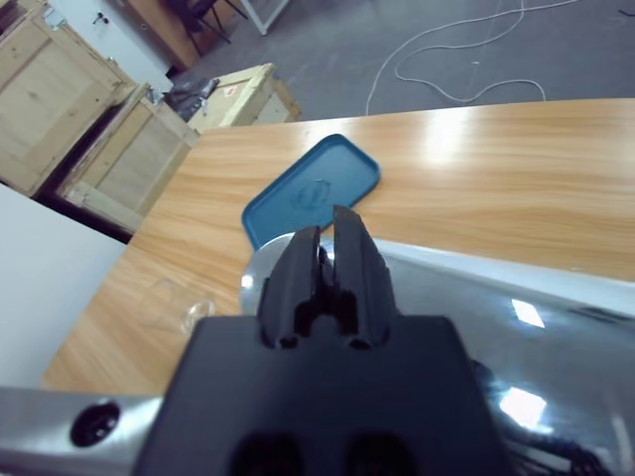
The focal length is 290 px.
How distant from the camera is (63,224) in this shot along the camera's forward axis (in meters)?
0.699

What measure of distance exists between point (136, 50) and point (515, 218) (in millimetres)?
4832

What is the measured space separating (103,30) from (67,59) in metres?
3.771

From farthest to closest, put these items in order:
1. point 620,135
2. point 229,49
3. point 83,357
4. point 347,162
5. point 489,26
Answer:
point 229,49 > point 489,26 > point 83,357 > point 347,162 > point 620,135

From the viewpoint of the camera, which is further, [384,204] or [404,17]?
[404,17]

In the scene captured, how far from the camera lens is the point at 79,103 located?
813 mm

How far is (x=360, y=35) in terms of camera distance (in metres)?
2.161

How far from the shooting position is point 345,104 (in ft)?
6.133

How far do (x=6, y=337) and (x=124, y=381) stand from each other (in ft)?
1.362

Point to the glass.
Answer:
(185, 313)

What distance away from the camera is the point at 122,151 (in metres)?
0.918

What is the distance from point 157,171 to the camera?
101.0 cm

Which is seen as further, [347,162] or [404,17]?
[404,17]

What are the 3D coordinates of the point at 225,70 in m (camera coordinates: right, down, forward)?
(-1.075, -1.949, 3.168)

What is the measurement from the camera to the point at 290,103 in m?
1.384

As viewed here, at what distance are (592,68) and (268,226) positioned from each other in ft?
5.126

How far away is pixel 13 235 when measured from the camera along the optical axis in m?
0.626

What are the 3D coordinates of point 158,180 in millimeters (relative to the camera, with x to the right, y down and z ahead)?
(-578, -244, 1018)
